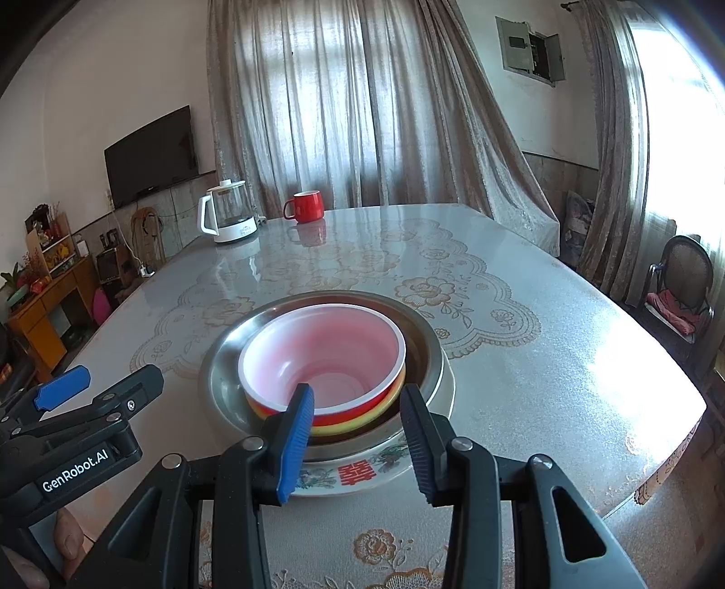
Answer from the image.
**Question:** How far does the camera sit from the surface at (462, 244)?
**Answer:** 54.1 centimetres, roughly.

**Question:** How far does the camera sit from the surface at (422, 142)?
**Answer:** 152.9 centimetres, roughly.

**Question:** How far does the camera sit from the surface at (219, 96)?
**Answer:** 131.5 centimetres, roughly.

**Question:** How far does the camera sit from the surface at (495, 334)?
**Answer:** 29.6 centimetres, roughly.

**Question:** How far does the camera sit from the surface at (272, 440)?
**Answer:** 8.0 centimetres, roughly.

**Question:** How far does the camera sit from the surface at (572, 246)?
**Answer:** 183.2 centimetres, roughly.

